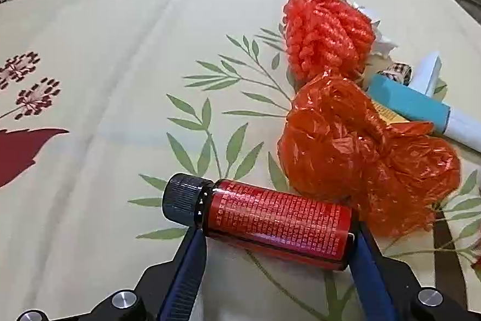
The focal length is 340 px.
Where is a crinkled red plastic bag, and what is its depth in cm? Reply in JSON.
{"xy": [340, 152], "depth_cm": 12.7}
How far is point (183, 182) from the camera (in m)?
0.123
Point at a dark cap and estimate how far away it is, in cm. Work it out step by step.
Pixel: (182, 192)
Opposite edges: (173, 221), (193, 175)
Size in the image = √((193 - 173)² + (221 - 175)²) = 50 px
True size ≈ 1.9 cm
Distance = focal length · true size / size in the image = 340 · 1.9 / 50 = 12.9 cm
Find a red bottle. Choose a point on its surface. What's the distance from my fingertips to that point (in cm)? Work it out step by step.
Where the fingertips would meet: at (275, 238), depth ≈ 13.1 cm
Red bottle: at (288, 226), depth ≈ 11.1 cm
Forward = object depth - fingertip depth = 11.1 - 13.1 = -2.0 cm
Right of the fingertips ≈ 0.4 cm
Down from the fingertips ≈ -0.9 cm
Distance = √(forward² + right² + down²) = √((-2.0)² + 0.4² + (-0.9)²) = 2.2 cm
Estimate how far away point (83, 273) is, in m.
0.120
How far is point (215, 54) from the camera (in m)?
0.226
